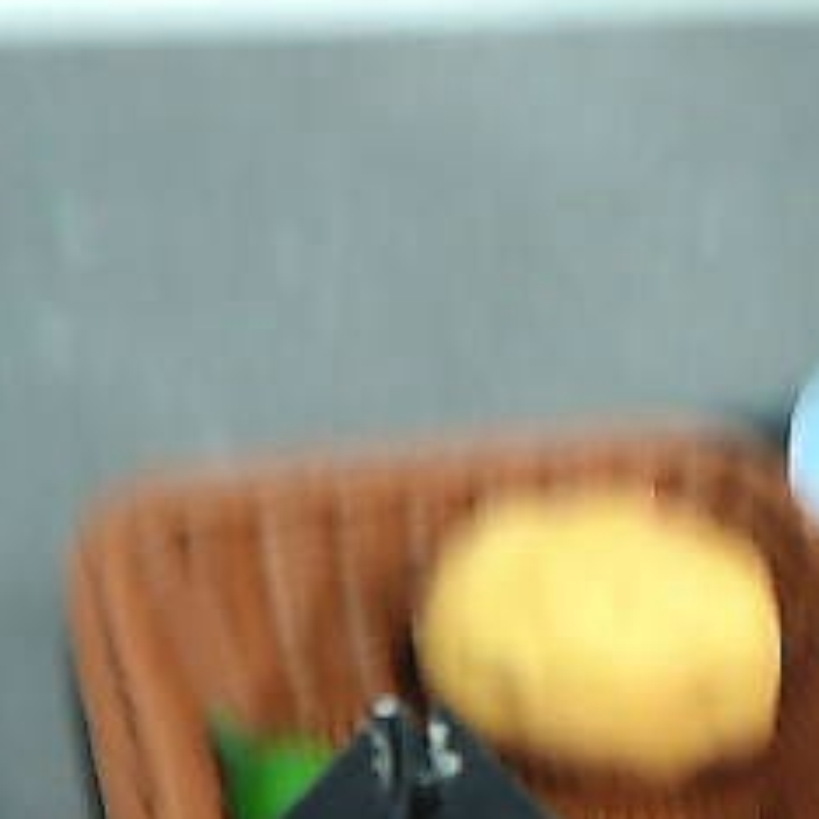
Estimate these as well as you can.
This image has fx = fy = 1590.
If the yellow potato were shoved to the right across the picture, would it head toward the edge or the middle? the edge
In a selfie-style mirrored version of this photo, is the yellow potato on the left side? yes
